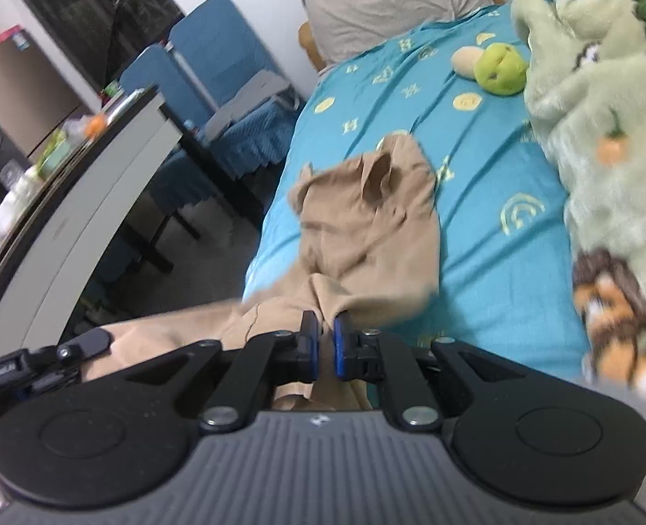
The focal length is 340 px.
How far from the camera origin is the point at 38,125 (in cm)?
135.0

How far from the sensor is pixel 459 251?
407mm

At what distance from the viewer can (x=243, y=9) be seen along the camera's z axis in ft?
3.790

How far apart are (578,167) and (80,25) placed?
7.768ft

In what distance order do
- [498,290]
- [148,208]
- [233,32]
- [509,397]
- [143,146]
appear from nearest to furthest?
[509,397] → [498,290] → [143,146] → [233,32] → [148,208]

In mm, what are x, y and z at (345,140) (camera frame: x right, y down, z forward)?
(50, -269, 721)

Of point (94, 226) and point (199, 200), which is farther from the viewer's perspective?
point (199, 200)

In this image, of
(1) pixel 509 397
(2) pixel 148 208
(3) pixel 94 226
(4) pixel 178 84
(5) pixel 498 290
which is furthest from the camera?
(2) pixel 148 208

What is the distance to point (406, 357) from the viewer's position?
85 mm

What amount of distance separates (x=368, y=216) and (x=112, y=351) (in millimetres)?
375

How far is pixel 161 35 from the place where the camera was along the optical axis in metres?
1.363

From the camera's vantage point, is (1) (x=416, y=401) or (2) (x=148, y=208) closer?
(1) (x=416, y=401)

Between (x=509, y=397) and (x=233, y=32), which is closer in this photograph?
(x=509, y=397)

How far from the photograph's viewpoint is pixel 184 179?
1361 millimetres

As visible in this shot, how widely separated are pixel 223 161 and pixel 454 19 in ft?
3.356

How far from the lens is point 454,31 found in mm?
813

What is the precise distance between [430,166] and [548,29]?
0.301 metres

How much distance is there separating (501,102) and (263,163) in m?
0.958

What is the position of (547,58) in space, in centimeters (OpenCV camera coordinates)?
(27.4, -24.2, 29.0)

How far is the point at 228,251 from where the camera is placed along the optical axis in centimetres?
146.1

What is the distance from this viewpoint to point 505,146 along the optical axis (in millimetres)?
475

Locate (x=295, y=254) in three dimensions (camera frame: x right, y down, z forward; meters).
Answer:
(-0.046, -0.013, 0.574)

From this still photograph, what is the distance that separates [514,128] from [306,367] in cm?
57.8
